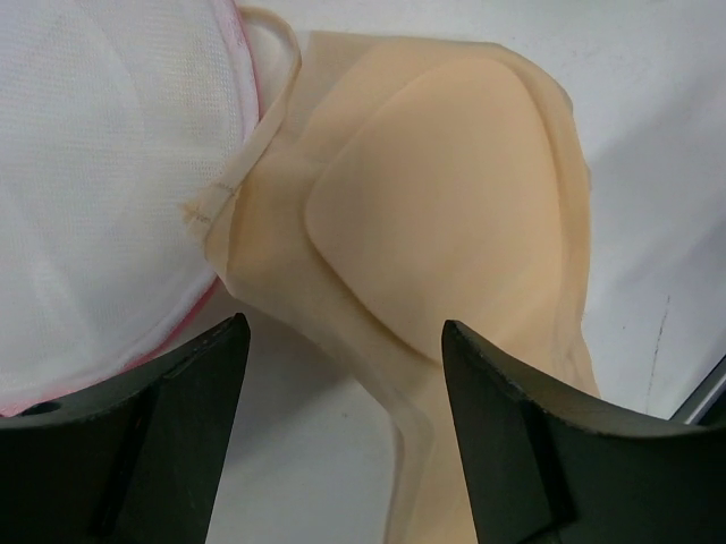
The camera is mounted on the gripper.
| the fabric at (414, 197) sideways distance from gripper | 26 millimeters right |
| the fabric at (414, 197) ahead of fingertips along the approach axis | 51 millimeters |
